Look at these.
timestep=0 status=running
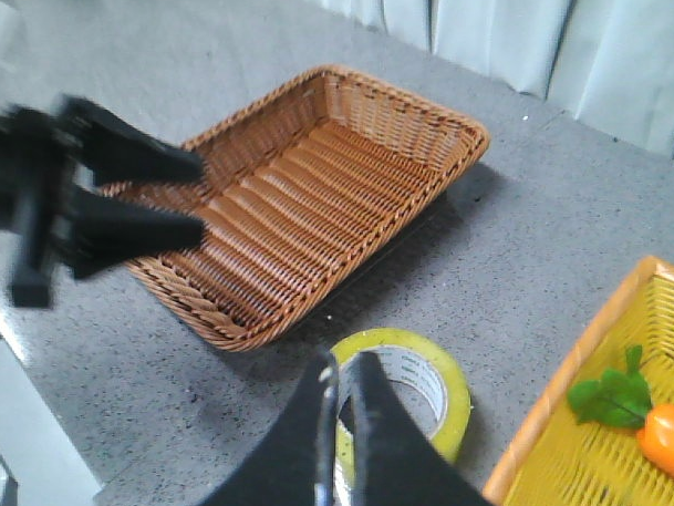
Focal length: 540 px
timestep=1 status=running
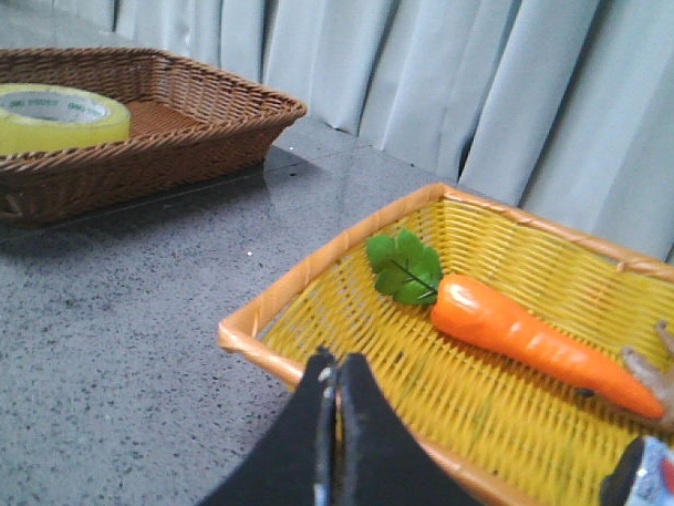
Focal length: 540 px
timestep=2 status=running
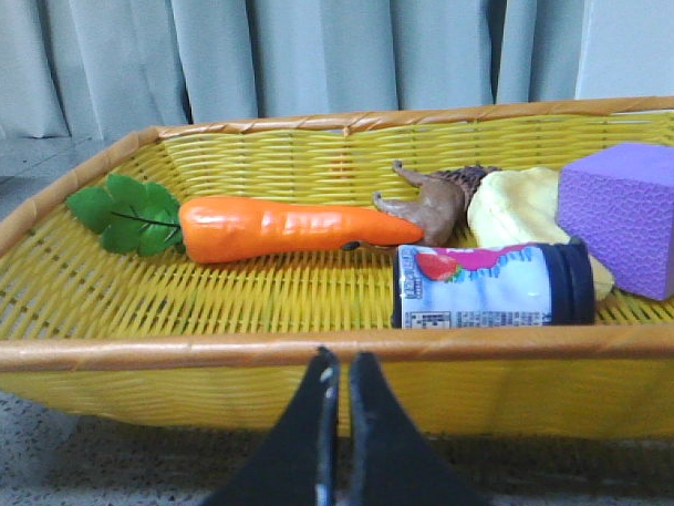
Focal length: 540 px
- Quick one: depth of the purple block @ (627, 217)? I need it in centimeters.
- 27 cm
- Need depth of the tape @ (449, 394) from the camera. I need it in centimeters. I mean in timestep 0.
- 37 cm
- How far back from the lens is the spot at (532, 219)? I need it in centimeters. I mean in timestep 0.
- 54 cm
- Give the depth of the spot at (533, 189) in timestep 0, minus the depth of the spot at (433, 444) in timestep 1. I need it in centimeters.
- 37 cm
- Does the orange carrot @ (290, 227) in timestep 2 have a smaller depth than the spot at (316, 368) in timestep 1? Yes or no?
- no
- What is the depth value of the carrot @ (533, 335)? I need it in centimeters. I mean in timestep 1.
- 33 cm
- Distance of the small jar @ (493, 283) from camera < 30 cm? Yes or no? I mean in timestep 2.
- yes
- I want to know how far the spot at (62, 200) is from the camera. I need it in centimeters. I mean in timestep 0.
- 25 cm
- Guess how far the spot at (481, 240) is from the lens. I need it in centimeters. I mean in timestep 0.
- 53 cm
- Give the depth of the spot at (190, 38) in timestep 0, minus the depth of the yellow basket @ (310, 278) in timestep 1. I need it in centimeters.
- 55 cm
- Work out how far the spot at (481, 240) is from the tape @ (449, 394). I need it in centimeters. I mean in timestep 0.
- 20 cm
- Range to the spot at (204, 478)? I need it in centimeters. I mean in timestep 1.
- 24 cm
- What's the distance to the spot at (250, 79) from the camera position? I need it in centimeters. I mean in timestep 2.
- 61 cm
